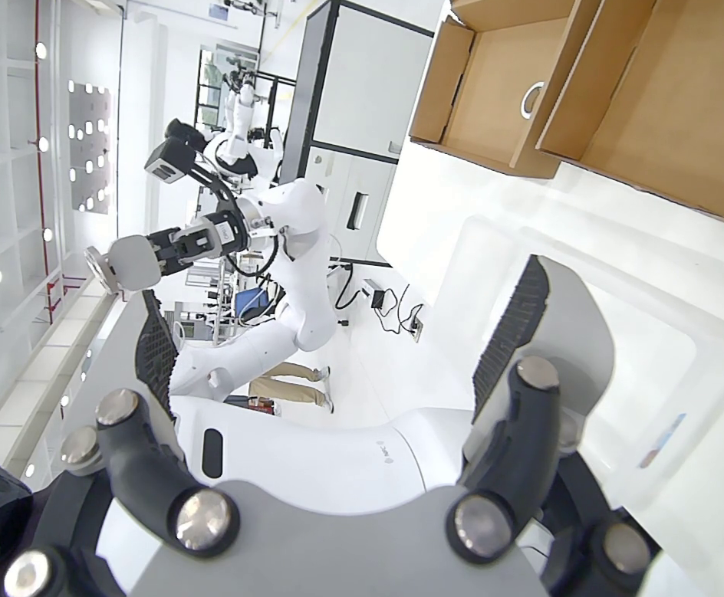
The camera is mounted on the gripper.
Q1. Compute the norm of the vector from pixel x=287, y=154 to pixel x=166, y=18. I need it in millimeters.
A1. 5173 mm.

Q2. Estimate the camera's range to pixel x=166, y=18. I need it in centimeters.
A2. 441.0 cm.

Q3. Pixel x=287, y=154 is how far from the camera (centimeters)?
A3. 115.5 cm.

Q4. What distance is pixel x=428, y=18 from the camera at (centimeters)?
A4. 210.2 cm.

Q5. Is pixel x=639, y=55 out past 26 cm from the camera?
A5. Yes.

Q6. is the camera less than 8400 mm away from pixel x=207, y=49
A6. Yes.

